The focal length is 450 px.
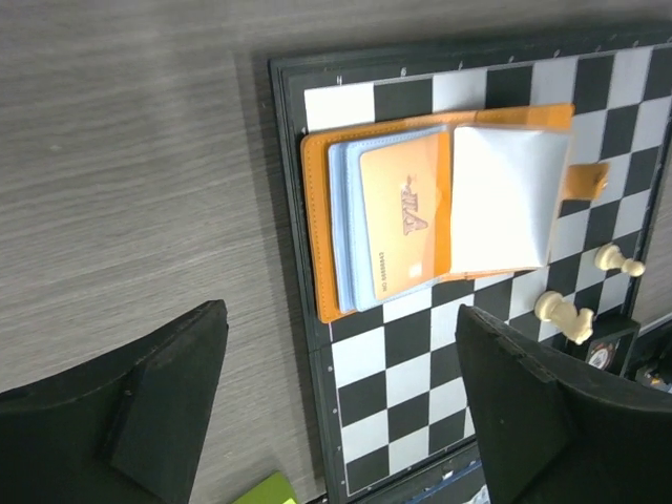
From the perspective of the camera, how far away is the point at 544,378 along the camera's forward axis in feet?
0.272

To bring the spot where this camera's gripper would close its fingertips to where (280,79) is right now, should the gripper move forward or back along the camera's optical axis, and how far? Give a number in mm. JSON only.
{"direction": "forward", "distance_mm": 52}

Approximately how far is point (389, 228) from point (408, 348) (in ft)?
0.328

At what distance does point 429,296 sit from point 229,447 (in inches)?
6.43

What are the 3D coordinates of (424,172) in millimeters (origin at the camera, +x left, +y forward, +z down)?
(-47, 237, -42)

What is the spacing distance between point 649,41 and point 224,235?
30.1 cm

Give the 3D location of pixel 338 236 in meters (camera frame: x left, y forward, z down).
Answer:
(-0.002, 0.232, -0.008)

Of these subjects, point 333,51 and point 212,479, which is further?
point 212,479

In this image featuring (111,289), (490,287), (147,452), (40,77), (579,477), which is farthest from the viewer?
(490,287)

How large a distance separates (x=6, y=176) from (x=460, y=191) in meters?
0.215

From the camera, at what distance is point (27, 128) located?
18.8 cm

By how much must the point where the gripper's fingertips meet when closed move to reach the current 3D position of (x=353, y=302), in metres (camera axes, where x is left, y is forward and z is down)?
(-0.009, 0.103, 0.010)

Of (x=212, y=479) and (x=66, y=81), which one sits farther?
(x=212, y=479)

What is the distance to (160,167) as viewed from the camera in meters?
0.215

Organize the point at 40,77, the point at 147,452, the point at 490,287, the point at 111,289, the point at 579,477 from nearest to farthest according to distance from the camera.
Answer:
the point at 579,477
the point at 147,452
the point at 40,77
the point at 111,289
the point at 490,287

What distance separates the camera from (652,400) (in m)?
0.066

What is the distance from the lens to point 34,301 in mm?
213

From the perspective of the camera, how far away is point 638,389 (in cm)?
7.6

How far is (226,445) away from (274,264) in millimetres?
129

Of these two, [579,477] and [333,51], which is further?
[333,51]

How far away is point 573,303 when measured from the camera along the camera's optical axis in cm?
36.5

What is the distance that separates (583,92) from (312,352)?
0.235 metres

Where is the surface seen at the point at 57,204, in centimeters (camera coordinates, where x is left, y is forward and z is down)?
(12.3, 20.2, -2.1)

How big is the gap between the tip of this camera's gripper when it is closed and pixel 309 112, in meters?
0.107

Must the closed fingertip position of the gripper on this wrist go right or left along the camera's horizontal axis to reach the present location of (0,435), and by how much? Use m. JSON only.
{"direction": "left", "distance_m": 0.040}

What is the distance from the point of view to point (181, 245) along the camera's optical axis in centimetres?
23.3

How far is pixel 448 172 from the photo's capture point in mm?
244
